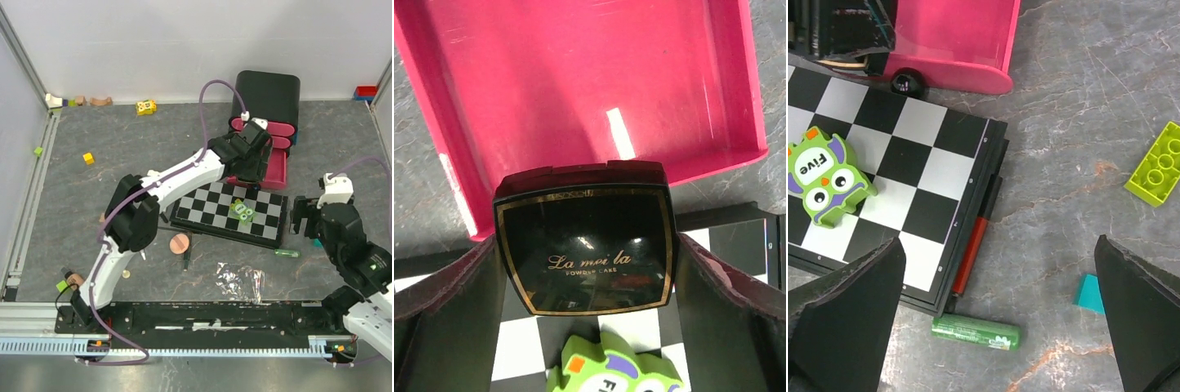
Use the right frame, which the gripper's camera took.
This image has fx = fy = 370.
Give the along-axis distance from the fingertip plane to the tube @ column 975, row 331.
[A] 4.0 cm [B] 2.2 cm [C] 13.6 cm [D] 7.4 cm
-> [B] 2.2 cm
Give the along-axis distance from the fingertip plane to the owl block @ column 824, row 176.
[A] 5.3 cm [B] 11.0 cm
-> [B] 11.0 cm
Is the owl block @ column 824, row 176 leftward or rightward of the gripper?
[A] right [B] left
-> [B] left
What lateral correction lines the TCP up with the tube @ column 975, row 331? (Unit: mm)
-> 19 mm left
